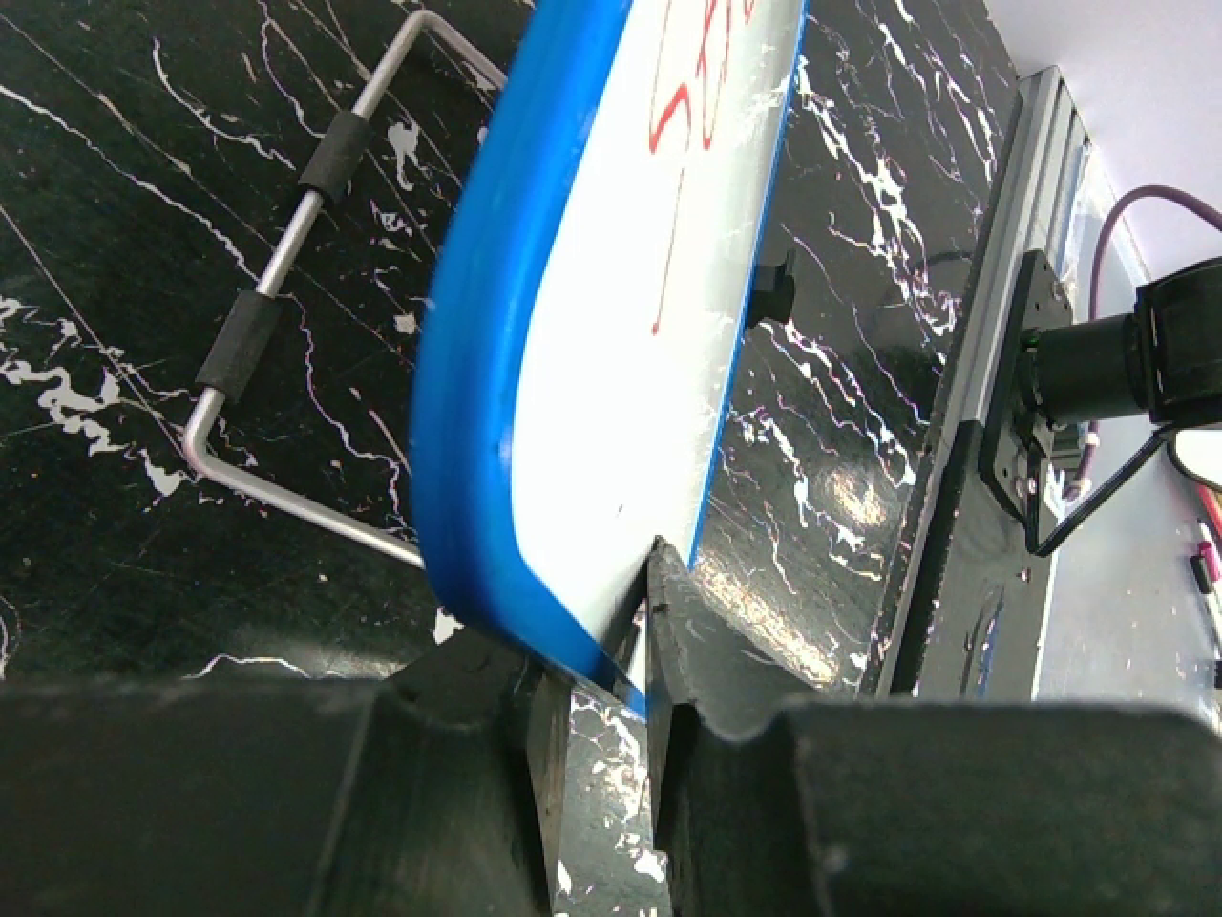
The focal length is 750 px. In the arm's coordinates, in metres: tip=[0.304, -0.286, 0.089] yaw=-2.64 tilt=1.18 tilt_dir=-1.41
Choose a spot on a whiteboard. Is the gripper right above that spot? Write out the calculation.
Whiteboard: at (600, 383)
Spot straight below the gripper: (426, 573)
Offset right in the picture ≈ -0.050 m, ignoring height (the point only appears right of the landing spot because of the viewpoint)
Offset up in the picture ≈ 0.013 m
Picture right, in the arm's axes = (cos(yaw), sin(yaw)) = (cos(-2.64), sin(-2.64)) = (-0.877, -0.481)
Picture up, in the arm's axes = (-sin(yaw), cos(yaw)) = (0.481, -0.877)
Move = offset right * picture right + offset up * picture up = -0.050 * (-0.877, -0.481) + 0.013 * (0.481, -0.877) = (0.050, 0.013) m
Goal = tip + move = (0.304, -0.286) + (0.050, 0.013) = (0.354, -0.273) m
Length of the move = sqrt(0.050^2 + 0.013^2) = 0.052 m
Lined up (within 0.02 m)? 0.052 >= 0.02, so no
